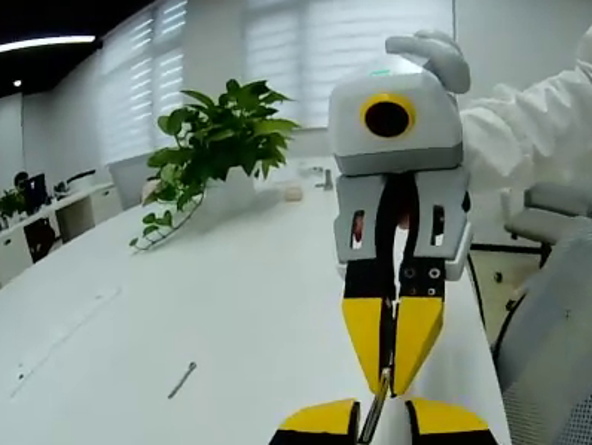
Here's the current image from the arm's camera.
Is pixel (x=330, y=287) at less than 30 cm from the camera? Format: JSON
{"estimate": false}
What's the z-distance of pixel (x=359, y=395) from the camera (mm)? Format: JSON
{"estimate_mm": 238}
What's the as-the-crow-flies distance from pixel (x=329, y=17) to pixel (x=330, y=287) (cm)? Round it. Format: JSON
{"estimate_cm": 244}
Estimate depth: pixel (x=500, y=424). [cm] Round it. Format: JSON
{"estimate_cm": 17}
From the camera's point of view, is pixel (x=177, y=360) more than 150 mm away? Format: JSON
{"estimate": true}
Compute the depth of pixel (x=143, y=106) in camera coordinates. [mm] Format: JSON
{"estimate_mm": 3083}
